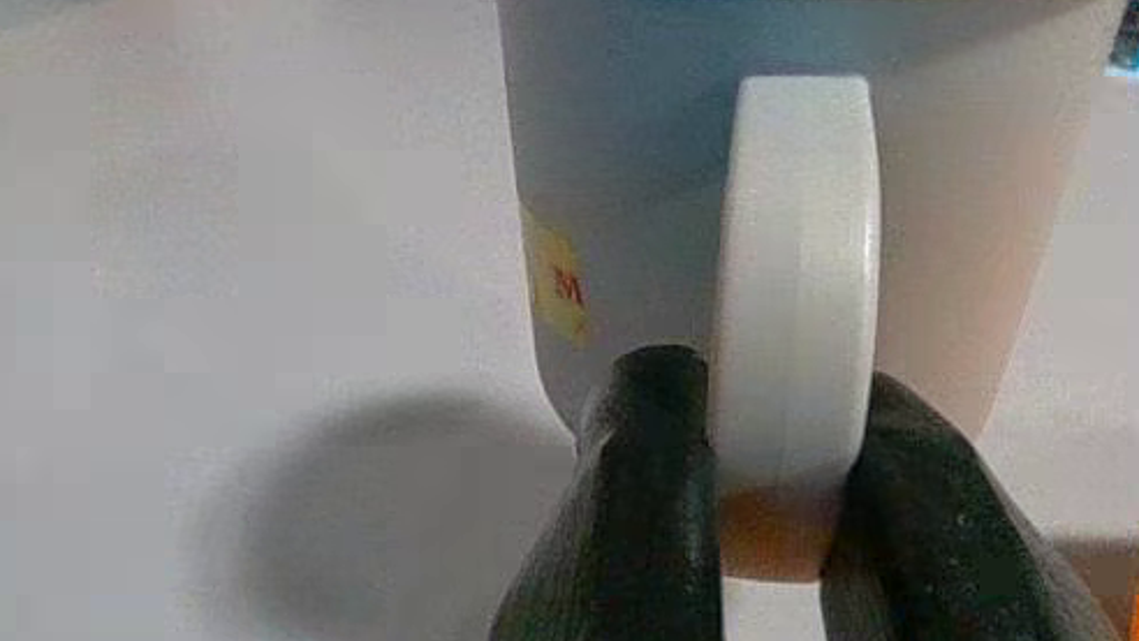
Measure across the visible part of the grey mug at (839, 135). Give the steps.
Real size ≈ 8.1 cm
Edges: (499, 5), (1052, 218)
Size in the image = sqrt((1052 - 499)^2 + (218 - 5)^2) = 593 px
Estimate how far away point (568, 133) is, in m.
0.120
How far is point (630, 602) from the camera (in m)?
0.059
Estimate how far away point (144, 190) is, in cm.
35.1
